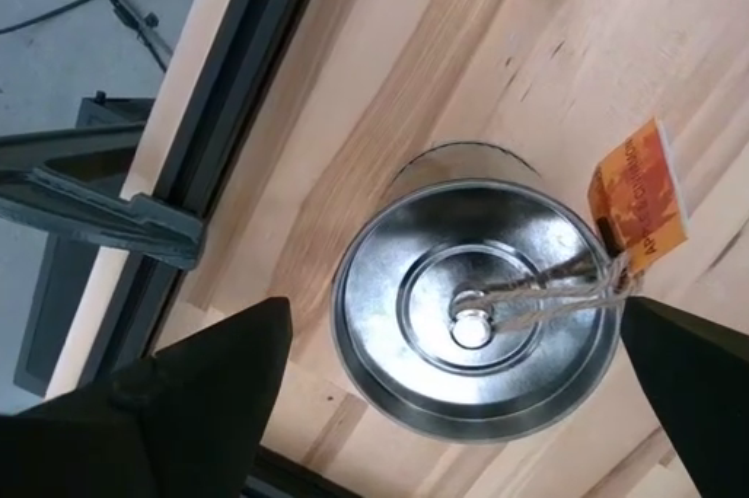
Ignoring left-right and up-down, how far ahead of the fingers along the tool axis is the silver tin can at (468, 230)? About 1.4 centimetres along the axis.
